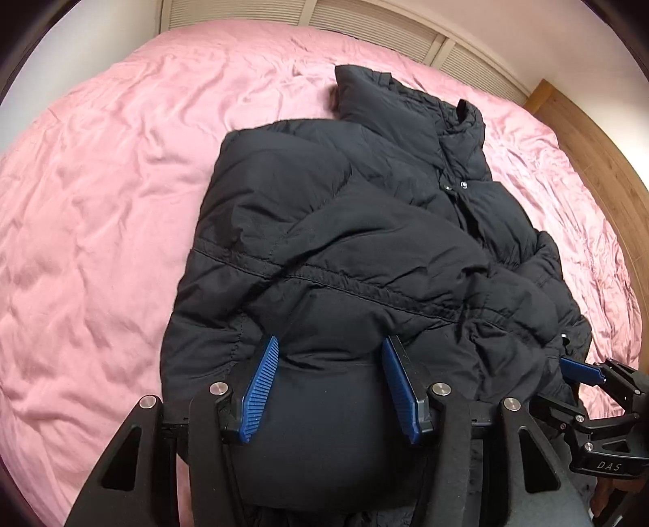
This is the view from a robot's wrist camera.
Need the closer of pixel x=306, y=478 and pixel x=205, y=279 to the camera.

Comparing how far pixel x=306, y=478 and pixel x=205, y=279 are from the camera, the nearer is pixel x=306, y=478.

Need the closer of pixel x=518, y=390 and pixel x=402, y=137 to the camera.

Comparing how far pixel x=518, y=390 and pixel x=402, y=137 are from the camera, the nearer is pixel x=518, y=390.

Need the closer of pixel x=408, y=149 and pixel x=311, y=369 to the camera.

Comparing how far pixel x=408, y=149 and pixel x=311, y=369 are from the camera, the nearer is pixel x=311, y=369.

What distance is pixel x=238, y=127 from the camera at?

Pixel x=238, y=127 sits 0.247 meters from the camera.

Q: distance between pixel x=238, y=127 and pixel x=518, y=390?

The segment joining pixel x=238, y=127 and pixel x=518, y=390 has a length of 0.362 meters.

